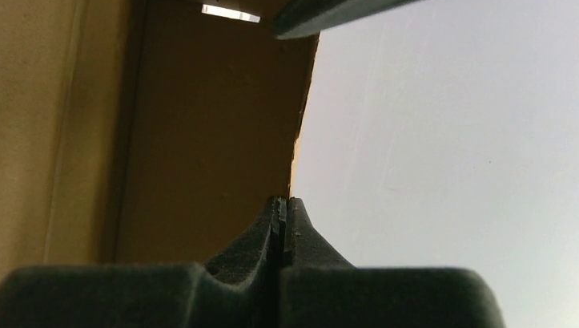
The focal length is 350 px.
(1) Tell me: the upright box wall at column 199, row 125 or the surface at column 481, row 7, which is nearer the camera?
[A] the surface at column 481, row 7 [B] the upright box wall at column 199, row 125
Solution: B
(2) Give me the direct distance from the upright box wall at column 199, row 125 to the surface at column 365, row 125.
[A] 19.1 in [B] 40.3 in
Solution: A
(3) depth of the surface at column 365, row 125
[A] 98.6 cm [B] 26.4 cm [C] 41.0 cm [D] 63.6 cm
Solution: D
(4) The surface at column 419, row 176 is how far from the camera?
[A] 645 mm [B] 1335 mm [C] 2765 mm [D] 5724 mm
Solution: A
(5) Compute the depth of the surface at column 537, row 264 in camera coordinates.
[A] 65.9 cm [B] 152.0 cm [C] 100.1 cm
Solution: A
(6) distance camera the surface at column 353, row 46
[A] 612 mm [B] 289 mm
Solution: A
